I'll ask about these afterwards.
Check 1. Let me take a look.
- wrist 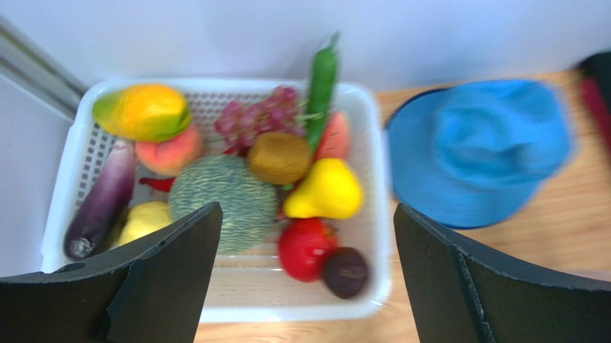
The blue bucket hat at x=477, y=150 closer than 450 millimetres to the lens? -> Yes.
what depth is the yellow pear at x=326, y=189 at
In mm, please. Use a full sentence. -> Judging by eye, the yellow pear at x=326, y=189 is 319 millimetres from the camera.
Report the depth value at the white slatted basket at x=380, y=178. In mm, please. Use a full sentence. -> Looking through the camera, the white slatted basket at x=380, y=178 is about 348 millimetres away.
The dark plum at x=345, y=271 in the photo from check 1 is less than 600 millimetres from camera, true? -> Yes.
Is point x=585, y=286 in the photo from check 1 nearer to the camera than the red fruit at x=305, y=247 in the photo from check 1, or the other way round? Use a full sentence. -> Between the red fruit at x=305, y=247 in the photo from check 1 and point x=585, y=286 in the photo from check 1, the one that comes first in depth is point x=585, y=286 in the photo from check 1.
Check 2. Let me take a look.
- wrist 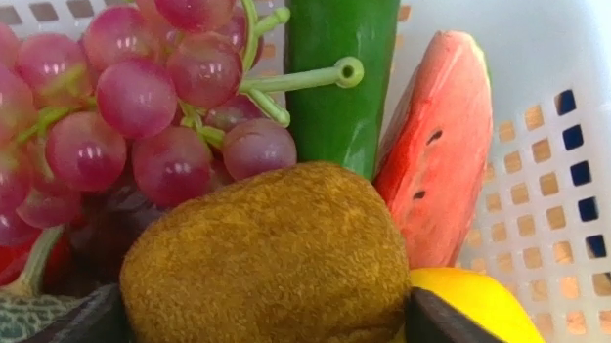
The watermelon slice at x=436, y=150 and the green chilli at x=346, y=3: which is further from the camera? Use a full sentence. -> Of the pair the watermelon slice at x=436, y=150 and the green chilli at x=346, y=3, the one farther out is the watermelon slice.
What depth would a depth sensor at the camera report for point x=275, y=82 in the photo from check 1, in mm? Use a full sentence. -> Judging by eye, point x=275, y=82 in the photo from check 1 is 381 millimetres from the camera.
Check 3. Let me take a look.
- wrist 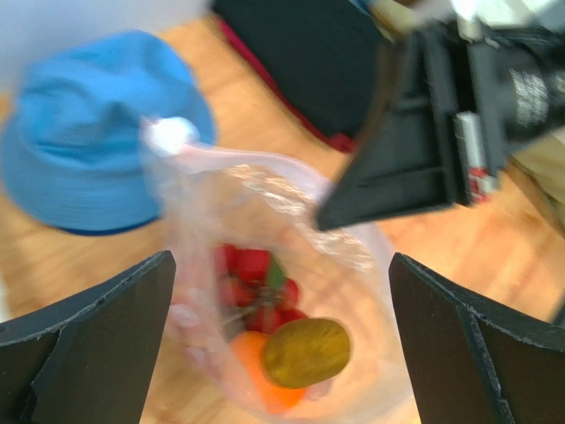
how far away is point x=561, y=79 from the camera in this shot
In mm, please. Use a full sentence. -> The camera is separated from point x=561, y=79 by 199 millimetres.
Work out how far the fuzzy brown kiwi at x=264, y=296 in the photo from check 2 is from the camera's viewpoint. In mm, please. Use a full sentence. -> The camera is separated from the fuzzy brown kiwi at x=264, y=296 in the photo from check 2 by 115 millimetres.
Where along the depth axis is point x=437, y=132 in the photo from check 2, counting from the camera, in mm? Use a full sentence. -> The depth of point x=437, y=132 in the photo from check 2 is 183 millimetres.
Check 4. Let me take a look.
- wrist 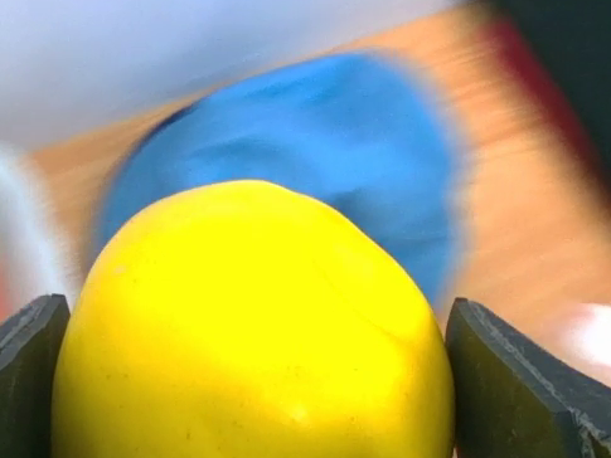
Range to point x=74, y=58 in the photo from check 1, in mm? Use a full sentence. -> The depth of point x=74, y=58 in the photo from check 1 is 338 millimetres.
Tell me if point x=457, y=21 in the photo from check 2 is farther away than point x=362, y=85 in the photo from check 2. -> Yes.
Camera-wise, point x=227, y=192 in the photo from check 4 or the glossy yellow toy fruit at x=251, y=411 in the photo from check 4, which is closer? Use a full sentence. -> Point x=227, y=192 in the photo from check 4 and the glossy yellow toy fruit at x=251, y=411 in the photo from check 4 differ in depth, and the closer of them is the glossy yellow toy fruit at x=251, y=411 in the photo from check 4.
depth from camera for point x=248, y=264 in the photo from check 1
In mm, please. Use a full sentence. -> The distance from the camera to point x=248, y=264 in the photo from check 1 is 415 millimetres.
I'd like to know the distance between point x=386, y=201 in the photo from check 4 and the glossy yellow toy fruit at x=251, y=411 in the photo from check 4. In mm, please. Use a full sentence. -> The vector from point x=386, y=201 in the photo from check 4 to the glossy yellow toy fruit at x=251, y=411 in the photo from check 4 has a length of 330 millimetres.
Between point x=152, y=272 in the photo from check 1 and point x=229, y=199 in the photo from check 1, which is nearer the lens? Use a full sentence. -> Checking point x=229, y=199 in the photo from check 1 against point x=152, y=272 in the photo from check 1, the one with less depth is point x=152, y=272 in the photo from check 1.
